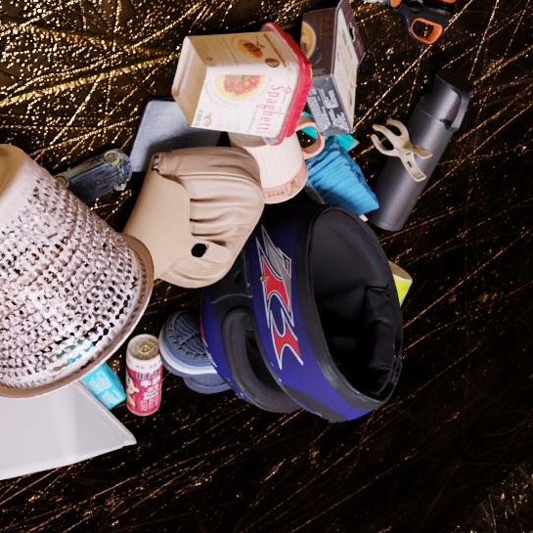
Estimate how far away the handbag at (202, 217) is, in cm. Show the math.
Edges: (194, 147), (194, 288)
True size ~ 17.1 cm
Apparent size = 288 - 147 = 141 px
Focal length ~ 900 px
Distance = focal length * true size / apparent size = 900 * 17.1 / 141 = 109.1 cm
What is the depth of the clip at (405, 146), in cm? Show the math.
Edges: (372, 127), (426, 175)
True size ~ 10.1 cm
Apparent size = sqrt((426 - 372)**2 + (175 - 127)**2) = 72 px
Distance = focal length * true size / apparent size = 900 * 10.1 / 72 = 126.2 cm
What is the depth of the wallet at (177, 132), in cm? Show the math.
Edges: (135, 134), (221, 134)
True size ~ 10.1 cm
Apparent size = 221 - 135 = 86 px
Distance = focal length * true size / apparent size = 900 * 10.1 / 86 = 105.7 cm
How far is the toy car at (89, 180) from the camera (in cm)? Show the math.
Edges: (65, 186), (129, 157)
True size ~ 8.0 cm
Apparent size = sqrt((129 - 65)**2 + (186 - 157)**2) = 70 px
Distance = focal length * true size / apparent size = 900 * 8.0 / 70 = 102.9 cm
